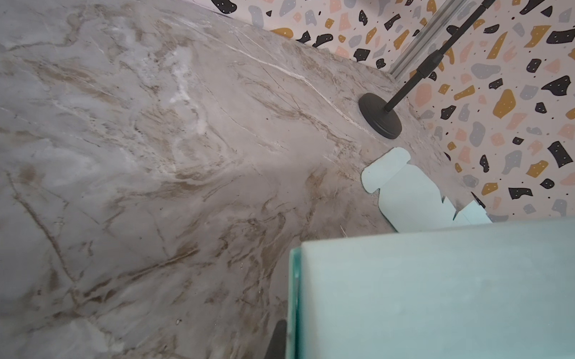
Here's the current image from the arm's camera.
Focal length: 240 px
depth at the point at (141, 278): 18.3 centimeters.
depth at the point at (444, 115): 70.0 centimeters.
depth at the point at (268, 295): 21.9 centimeters.
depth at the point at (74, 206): 18.9 centimeters.
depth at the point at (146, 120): 25.8 centimeters.
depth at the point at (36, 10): 26.7 centimeters.
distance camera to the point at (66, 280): 16.4 centimeters.
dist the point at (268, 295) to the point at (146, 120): 20.5 centimeters.
